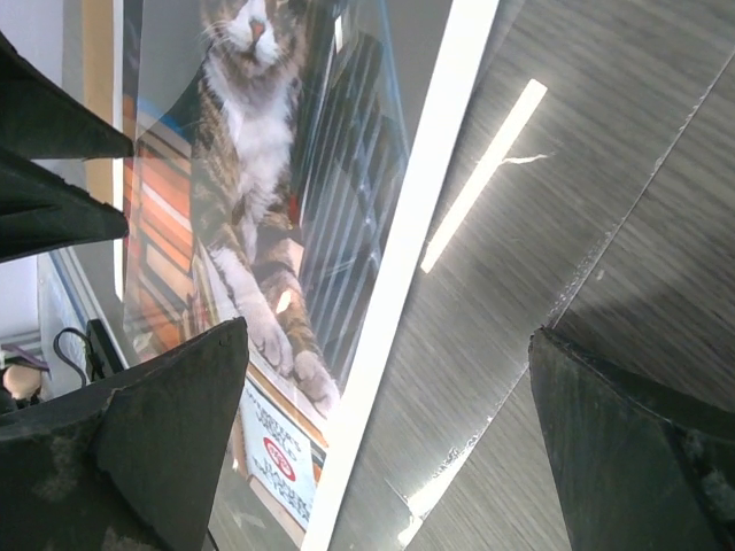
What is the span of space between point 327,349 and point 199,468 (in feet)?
0.36

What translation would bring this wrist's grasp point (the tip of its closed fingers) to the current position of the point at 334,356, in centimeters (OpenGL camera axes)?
(-1.9, -1.8, -7.2)

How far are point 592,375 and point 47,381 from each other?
803 mm

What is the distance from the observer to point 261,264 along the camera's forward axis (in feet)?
0.82

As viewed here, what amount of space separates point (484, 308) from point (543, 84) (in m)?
0.07

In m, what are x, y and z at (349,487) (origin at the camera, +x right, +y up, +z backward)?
(-0.008, -0.100, -0.234)

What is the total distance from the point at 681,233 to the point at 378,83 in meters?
0.11

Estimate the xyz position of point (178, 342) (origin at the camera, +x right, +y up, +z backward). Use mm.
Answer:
(-132, -47, -354)

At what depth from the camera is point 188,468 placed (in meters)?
0.11

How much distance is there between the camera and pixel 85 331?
1.725 ft

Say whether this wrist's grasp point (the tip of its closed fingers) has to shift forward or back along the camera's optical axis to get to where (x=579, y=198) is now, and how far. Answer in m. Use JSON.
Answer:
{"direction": "back", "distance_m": 0.018}

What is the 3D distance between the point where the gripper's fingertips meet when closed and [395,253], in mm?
43

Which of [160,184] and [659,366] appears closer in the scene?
[659,366]

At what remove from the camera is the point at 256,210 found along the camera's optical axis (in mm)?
246

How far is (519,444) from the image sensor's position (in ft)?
0.52

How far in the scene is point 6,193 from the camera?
0.25 meters

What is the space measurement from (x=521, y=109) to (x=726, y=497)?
11.0 centimetres

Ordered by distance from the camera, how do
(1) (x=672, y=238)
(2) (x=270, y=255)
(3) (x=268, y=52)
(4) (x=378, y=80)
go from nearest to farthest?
(1) (x=672, y=238)
(4) (x=378, y=80)
(3) (x=268, y=52)
(2) (x=270, y=255)

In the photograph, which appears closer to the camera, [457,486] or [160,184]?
[457,486]

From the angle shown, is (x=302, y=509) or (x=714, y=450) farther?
(x=302, y=509)

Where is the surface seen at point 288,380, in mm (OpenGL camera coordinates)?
(-39, -53, -253)

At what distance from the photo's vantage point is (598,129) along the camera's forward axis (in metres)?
0.12

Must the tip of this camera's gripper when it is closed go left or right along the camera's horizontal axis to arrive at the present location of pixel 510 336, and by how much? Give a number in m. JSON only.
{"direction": "right", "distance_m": 0.040}

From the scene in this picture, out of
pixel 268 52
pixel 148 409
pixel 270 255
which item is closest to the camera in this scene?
pixel 148 409

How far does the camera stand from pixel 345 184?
0.20 metres

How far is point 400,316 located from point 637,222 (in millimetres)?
93

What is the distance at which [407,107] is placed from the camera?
167mm
